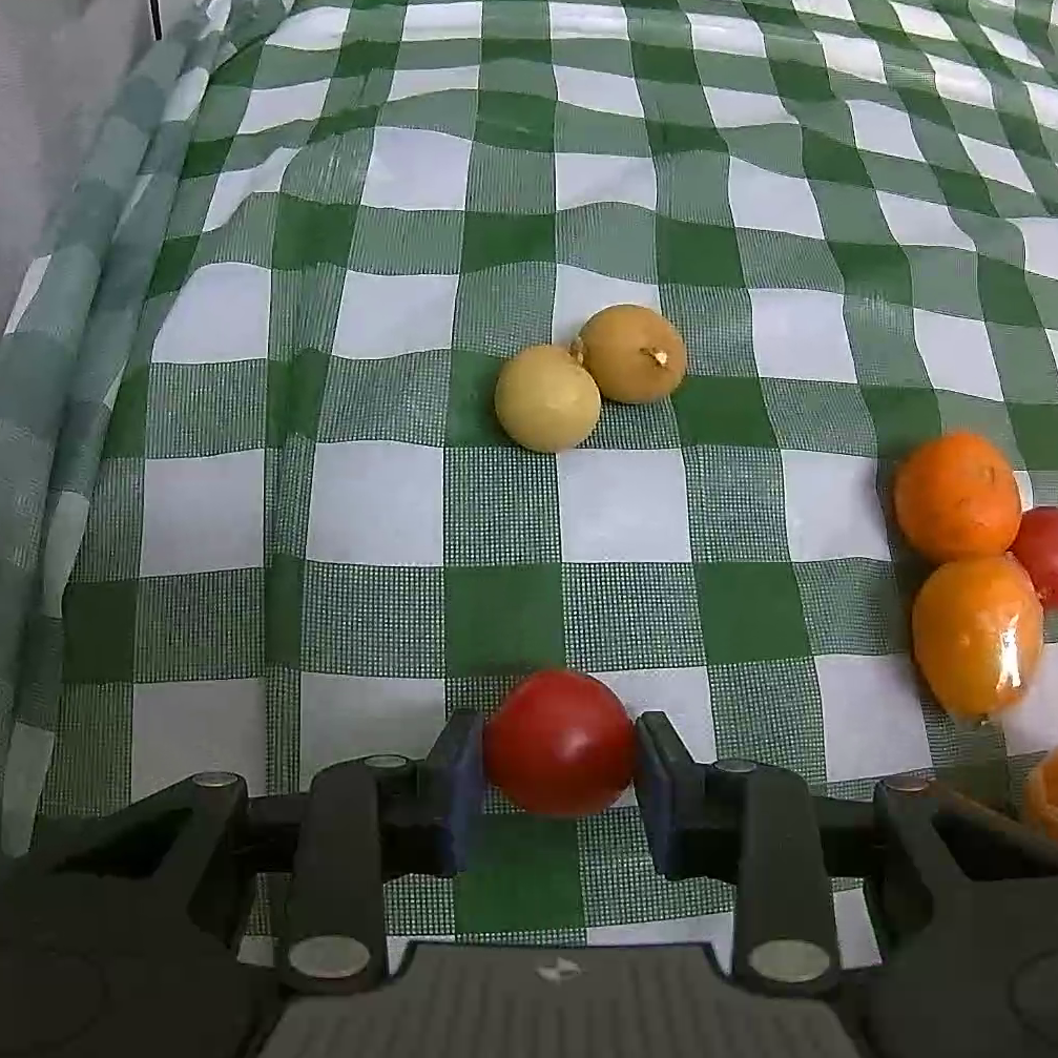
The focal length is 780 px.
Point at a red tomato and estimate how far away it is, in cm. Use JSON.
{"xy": [560, 741], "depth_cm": 13.9}
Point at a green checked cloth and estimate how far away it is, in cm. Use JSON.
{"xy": [586, 156], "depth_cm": 24.0}
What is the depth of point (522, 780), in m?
0.140
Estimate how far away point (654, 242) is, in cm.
22.8
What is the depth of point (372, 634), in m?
0.172
